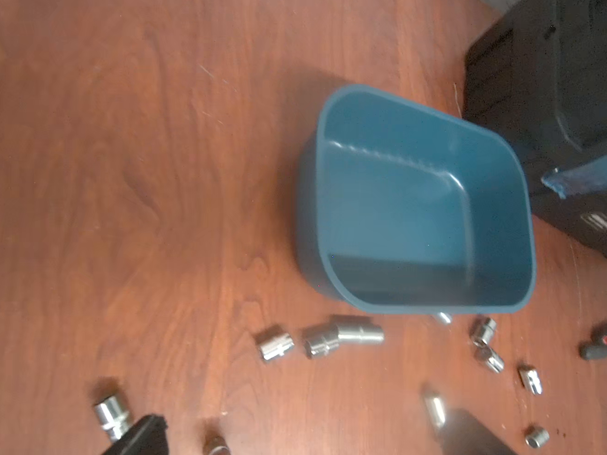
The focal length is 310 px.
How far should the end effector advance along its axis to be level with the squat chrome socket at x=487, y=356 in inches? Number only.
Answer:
7.4
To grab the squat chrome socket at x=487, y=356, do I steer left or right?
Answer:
right
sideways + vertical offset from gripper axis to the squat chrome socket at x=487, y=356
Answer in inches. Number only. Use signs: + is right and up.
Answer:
(7.8, -6.7)
